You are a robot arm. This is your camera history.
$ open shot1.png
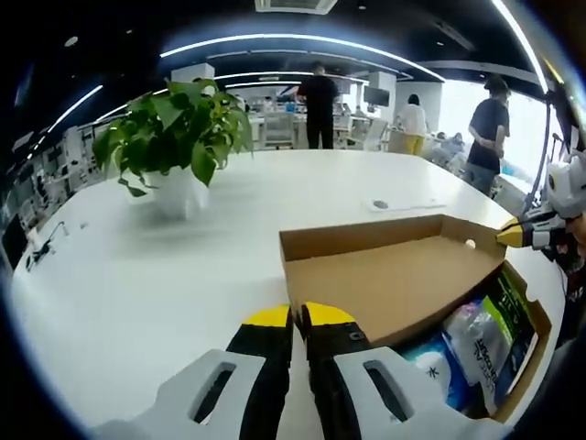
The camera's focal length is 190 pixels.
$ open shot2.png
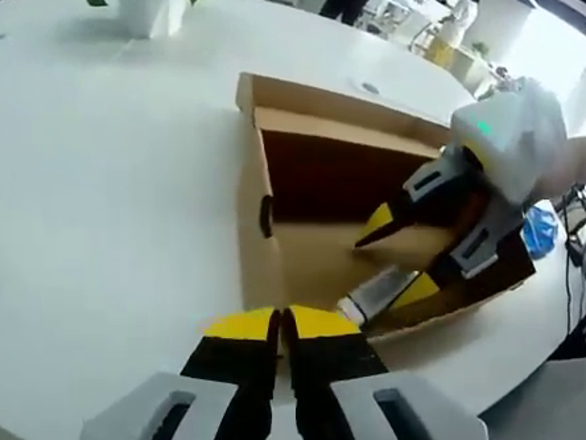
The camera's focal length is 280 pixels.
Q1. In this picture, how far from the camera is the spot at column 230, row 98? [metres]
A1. about 0.355 meters

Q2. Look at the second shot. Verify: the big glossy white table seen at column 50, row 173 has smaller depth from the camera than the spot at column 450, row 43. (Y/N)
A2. Y

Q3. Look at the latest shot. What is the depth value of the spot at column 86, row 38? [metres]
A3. about 0.346 meters

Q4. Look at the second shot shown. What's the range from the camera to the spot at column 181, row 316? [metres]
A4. about 0.189 meters

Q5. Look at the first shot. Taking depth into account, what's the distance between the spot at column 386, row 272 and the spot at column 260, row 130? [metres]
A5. about 3.176 meters

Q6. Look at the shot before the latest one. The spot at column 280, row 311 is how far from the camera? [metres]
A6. about 0.098 meters

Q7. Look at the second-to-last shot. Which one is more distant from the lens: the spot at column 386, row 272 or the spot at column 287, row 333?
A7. the spot at column 386, row 272

